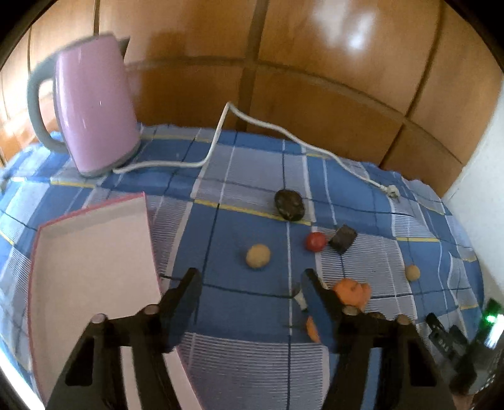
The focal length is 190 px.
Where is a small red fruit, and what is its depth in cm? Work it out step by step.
Position in the image: (316, 242)
Edge pixels: (316, 231), (316, 252)
Size in pixels = 252 - 231 = 21 px
Actual size ~ 2.6 cm
Depth = focal length * actual size / size in pixels = 190 * 2.6 / 21 = 23.5 cm
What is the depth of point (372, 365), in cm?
14.5
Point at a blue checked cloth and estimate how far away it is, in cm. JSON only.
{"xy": [239, 227], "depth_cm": 24.1}
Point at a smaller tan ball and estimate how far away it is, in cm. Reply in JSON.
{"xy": [413, 272], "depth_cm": 22.0}
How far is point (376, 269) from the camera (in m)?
0.235
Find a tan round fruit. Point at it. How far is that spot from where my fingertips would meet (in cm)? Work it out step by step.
Where the fingertips would meet: at (250, 270), depth ~ 13.1 cm
Tan round fruit: at (258, 256), depth ~ 20.2 cm
Forward = object depth - fingertip depth = 20.2 - 13.1 = 7.1 cm
Right of the fingertips ~ 0.9 cm
Down from the fingertips ~ 0.4 cm
Distance = sqrt(forward**2 + right**2 + down**2) = sqrt(7.1**2 + 0.9**2 + 0.4**2) = 7.2 cm
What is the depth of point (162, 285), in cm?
17.7
